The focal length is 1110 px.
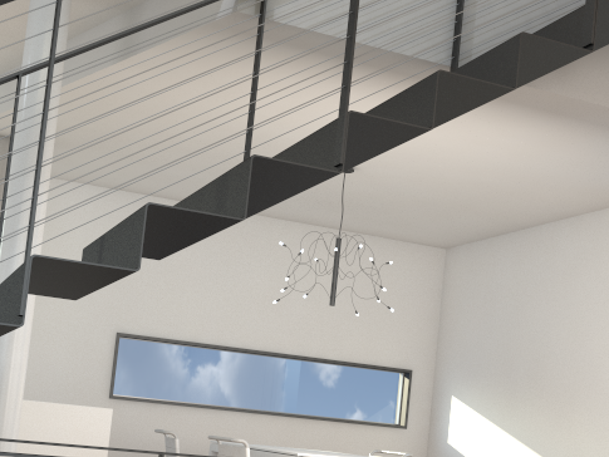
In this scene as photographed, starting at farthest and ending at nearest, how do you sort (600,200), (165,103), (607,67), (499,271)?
1. (499,271)
2. (600,200)
3. (165,103)
4. (607,67)

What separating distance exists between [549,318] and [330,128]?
144 inches

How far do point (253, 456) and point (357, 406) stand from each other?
230 cm

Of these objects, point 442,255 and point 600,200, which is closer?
point 600,200

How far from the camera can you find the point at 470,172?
5.62 meters

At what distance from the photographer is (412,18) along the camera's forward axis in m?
4.10

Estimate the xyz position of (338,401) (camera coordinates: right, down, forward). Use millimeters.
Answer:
(227, 1165, 7468)

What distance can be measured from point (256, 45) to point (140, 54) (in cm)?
74

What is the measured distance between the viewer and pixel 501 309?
6.92 metres

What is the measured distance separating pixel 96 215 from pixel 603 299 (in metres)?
3.11

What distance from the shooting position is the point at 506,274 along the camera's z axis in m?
6.94

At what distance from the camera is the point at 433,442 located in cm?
747

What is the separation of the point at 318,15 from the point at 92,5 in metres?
1.08

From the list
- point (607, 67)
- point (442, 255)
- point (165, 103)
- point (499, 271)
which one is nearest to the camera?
point (607, 67)

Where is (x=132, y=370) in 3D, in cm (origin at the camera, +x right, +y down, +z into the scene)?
(-107, 89, 703)

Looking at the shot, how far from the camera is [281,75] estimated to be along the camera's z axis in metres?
4.48

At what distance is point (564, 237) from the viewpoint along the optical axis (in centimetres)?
638

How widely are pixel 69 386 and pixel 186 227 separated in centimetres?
406

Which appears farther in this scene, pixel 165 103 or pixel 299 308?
pixel 299 308

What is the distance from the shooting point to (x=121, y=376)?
700 centimetres

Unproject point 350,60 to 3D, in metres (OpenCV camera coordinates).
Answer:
(0.12, -0.43, 2.98)

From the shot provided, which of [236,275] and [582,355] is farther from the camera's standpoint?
[236,275]

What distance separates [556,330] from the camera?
20.6 feet
